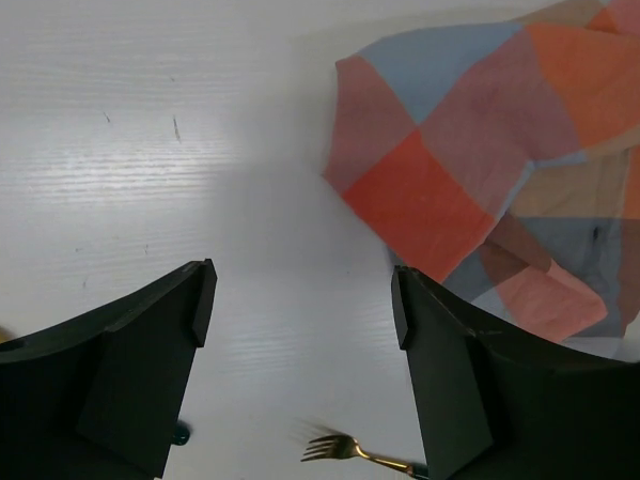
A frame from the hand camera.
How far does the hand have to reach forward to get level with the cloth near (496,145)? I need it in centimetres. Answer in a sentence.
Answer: Only counting the approach direction, the cloth near (496,145) is forward of the fingertip plane by 17.0cm.
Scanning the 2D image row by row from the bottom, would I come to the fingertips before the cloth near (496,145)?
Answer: Yes.
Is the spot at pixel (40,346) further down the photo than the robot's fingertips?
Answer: Yes.
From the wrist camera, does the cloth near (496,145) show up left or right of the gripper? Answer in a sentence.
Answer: Compared with the jaws, the cloth near (496,145) is off to the right.
